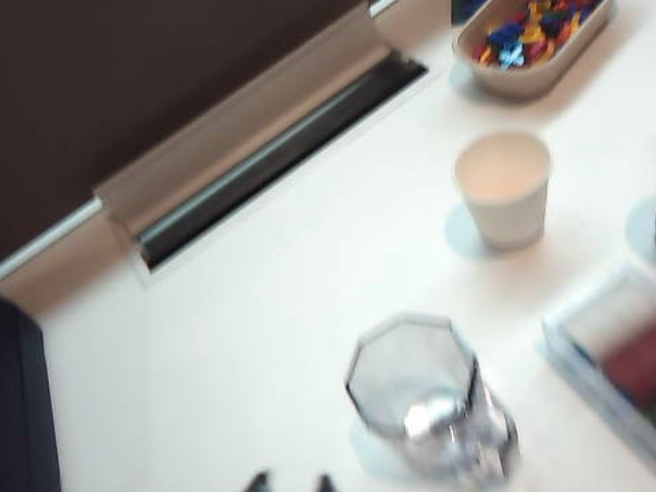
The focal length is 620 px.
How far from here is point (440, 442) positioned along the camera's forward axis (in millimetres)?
348

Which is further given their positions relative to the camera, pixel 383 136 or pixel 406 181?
pixel 383 136

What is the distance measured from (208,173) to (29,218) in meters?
0.192

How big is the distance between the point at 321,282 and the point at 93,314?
24.4cm

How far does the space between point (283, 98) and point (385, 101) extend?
11.8cm

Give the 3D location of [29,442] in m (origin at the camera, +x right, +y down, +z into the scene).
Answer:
(-0.240, 0.159, 0.508)

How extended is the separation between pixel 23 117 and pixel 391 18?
425 millimetres

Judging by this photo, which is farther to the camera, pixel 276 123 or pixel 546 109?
pixel 276 123

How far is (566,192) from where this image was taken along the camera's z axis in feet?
1.715

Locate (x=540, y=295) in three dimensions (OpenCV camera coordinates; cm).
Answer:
(16.6, 3.9, 47.5)

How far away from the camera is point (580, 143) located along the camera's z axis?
1.794ft

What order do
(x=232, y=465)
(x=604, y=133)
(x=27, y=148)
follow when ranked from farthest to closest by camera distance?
(x=27, y=148) > (x=604, y=133) > (x=232, y=465)

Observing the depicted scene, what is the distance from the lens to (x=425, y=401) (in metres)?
0.428

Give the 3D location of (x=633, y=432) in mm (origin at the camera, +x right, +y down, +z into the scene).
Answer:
(196, 120, 390)

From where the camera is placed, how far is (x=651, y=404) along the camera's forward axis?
37.0cm

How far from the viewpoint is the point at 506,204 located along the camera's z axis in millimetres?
438

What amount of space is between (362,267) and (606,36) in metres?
0.344

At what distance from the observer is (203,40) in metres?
0.654

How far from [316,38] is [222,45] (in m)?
0.103

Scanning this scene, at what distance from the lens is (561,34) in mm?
601

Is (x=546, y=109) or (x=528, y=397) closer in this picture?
(x=528, y=397)

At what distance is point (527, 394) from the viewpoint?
43.4 cm

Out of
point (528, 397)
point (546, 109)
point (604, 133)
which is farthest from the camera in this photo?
point (546, 109)
